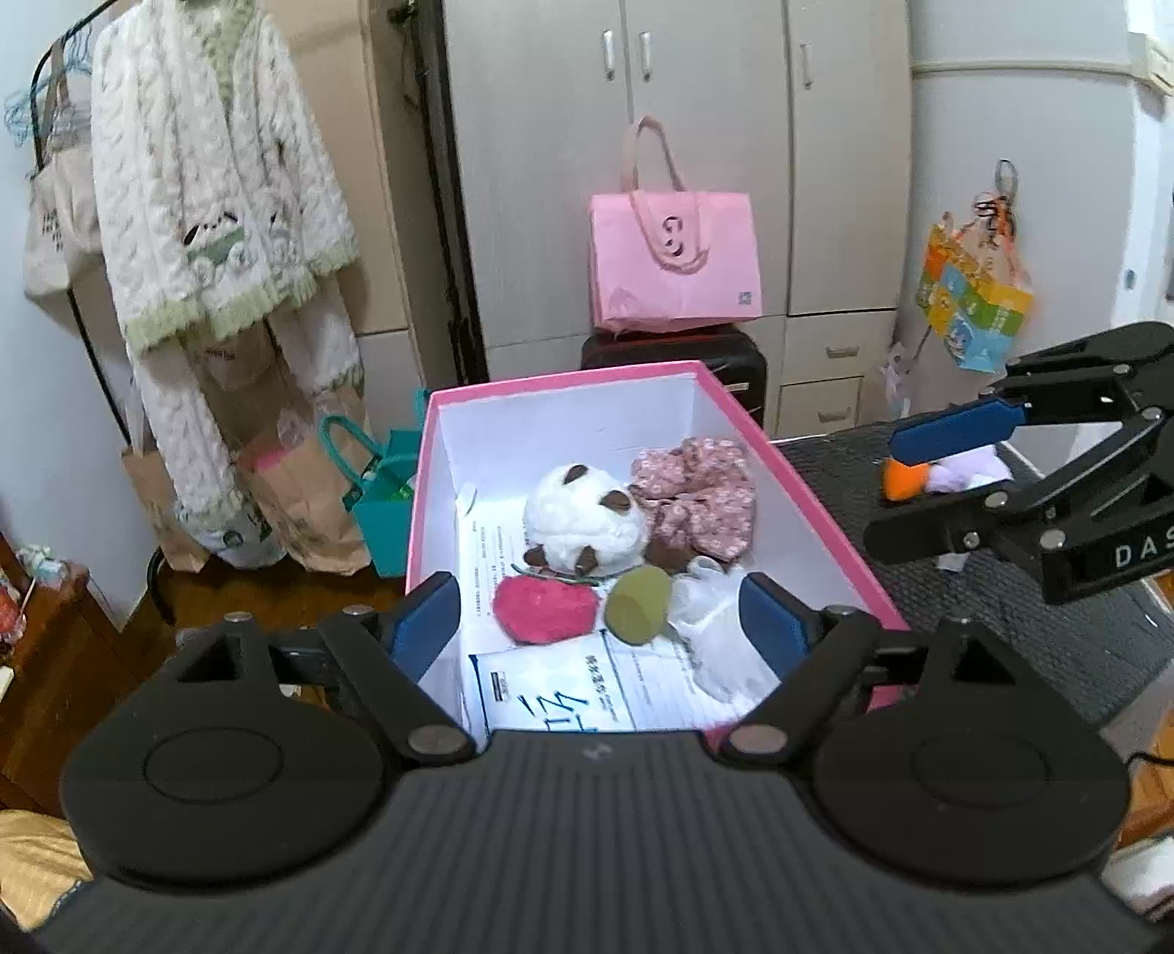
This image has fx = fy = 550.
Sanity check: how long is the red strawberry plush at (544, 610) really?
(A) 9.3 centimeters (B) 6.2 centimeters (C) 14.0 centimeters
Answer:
(B) 6.2 centimeters
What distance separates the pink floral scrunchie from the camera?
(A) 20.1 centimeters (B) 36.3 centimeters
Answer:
(B) 36.3 centimeters
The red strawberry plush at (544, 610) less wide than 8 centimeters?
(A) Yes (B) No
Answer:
(A) Yes
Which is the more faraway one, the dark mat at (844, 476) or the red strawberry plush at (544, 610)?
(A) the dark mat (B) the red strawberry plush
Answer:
(A) the dark mat
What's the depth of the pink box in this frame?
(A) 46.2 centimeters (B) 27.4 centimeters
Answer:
(B) 27.4 centimeters
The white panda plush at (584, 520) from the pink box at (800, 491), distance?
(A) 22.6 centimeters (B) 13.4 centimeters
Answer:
(B) 13.4 centimeters
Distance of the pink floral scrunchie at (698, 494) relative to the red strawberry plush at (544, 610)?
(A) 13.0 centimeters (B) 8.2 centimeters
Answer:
(A) 13.0 centimeters
